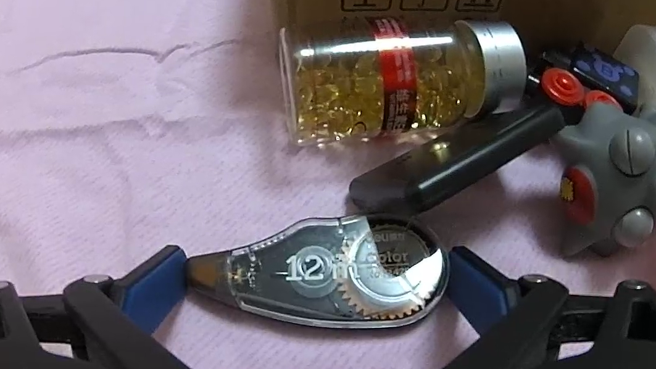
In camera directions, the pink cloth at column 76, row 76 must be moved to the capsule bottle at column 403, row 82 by 148 mm to the right, 13 mm down and 51 mm back.
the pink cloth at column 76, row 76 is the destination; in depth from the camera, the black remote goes farther
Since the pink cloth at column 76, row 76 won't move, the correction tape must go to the left in the image to meet it.
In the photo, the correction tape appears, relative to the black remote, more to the left.
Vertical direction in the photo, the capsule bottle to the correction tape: down.
